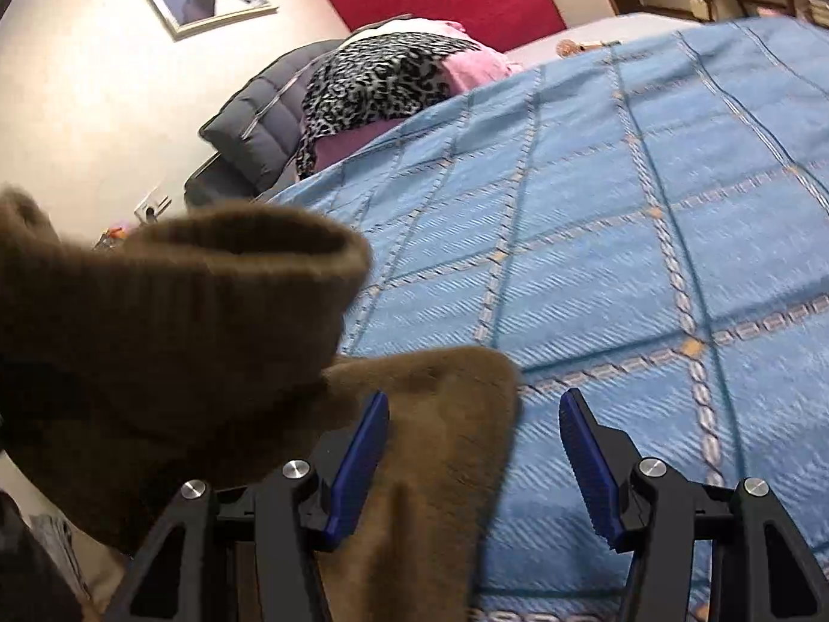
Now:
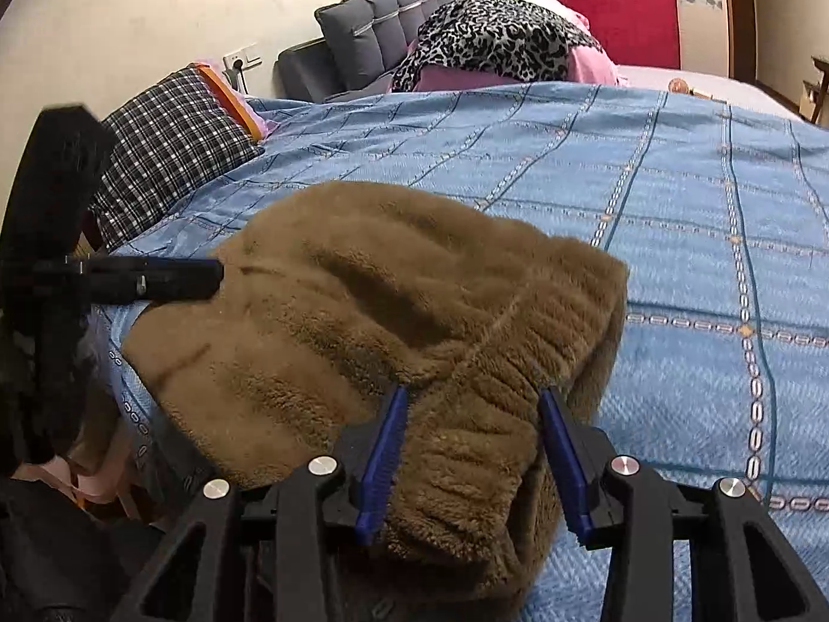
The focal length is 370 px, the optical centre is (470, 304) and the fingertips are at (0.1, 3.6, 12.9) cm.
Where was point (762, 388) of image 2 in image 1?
[721, 446]
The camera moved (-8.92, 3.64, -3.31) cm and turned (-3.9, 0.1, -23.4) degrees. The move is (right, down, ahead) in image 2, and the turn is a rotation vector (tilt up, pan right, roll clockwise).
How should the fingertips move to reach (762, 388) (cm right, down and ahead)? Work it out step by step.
In image 1: (721, 446)
Lens distortion: too large to triangulate
Depth ≈ 15.8 cm
Right of the camera ≈ 16.7 cm
Down from the camera ≈ 4.8 cm
From the fingertips = (right, down, depth) - fingertips = (16.7, 4.8, 15.8) - (0.1, 3.6, 12.9) = (16.6, 1.2, 2.9) cm
Between the fingers? no
